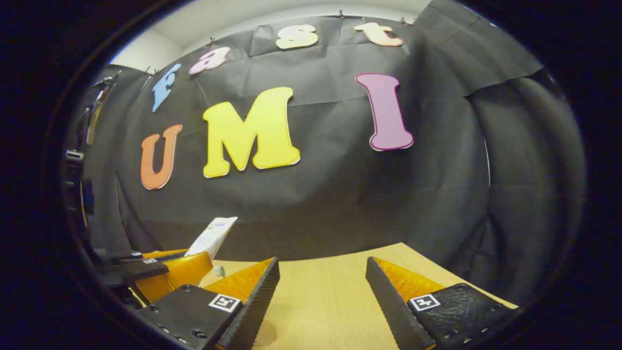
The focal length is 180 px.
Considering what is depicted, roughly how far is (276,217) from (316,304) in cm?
31.7

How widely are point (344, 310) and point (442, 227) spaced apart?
48.4 cm

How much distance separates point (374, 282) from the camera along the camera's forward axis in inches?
4.28

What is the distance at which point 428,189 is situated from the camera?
48.1cm

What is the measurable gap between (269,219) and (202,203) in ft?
0.84

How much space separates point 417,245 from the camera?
0.50 m

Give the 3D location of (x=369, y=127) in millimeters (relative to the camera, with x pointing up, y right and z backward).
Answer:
(165, 175, -490)

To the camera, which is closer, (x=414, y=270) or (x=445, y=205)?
(x=414, y=270)

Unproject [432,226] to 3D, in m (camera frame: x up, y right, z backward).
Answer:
(-0.200, 0.427, -0.481)

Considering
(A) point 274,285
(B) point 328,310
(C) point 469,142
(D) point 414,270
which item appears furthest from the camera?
(C) point 469,142

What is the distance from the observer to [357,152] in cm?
50.0

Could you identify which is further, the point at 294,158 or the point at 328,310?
the point at 294,158

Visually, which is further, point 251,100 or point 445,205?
point 251,100

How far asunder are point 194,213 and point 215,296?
0.58 metres

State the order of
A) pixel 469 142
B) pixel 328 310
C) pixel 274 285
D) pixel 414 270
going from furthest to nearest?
pixel 469 142, pixel 414 270, pixel 328 310, pixel 274 285

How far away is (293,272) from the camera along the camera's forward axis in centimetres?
43.2

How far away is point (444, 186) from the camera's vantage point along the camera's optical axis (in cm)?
46.8

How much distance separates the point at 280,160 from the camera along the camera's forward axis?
0.53 metres

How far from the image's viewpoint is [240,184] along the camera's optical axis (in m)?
0.53

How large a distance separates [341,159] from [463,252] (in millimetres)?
680

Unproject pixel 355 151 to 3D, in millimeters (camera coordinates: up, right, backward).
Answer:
(81, 131, -500)

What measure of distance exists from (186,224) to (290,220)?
1.321 feet

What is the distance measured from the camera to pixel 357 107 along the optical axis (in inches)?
19.85
